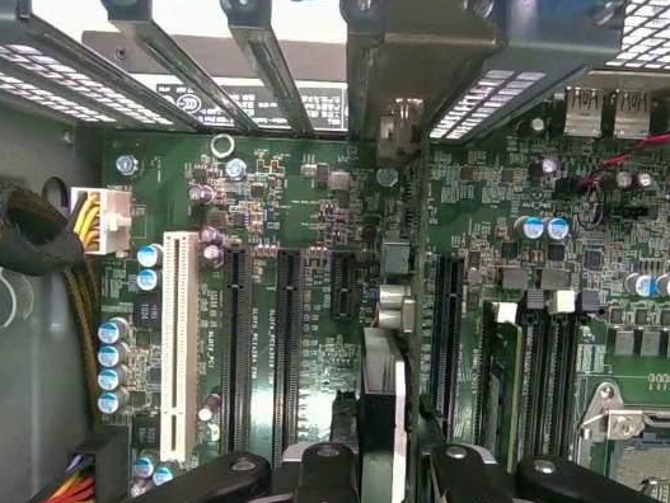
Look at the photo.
What's the camera's distance to the surface at (120, 499)? Give it in centimeters. Digits only.

19.1

What's the camera's distance to the surface at (271, 321)? Give it in centimeters. Digits only.

19.8

What's the camera's distance to the surface at (163, 27)? Give it in centimeters. Digits only.

9.2

What's the camera's distance to the surface at (70, 36)? Give it in centimeters. Digits only.

9.9

What's the camera's distance to the surface at (399, 126)? Give it in centimeters. Digits only.

16.0

